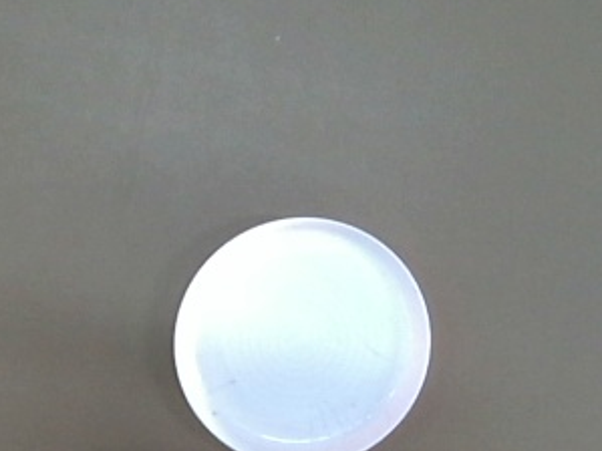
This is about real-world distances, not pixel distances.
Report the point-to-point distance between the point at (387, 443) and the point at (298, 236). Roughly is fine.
Straight line: 173 millimetres.
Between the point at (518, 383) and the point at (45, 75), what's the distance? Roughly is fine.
Around 415 millimetres.
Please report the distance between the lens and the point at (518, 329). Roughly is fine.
Looks like 602 millimetres.
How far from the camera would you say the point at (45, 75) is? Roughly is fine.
The depth is 555 millimetres.
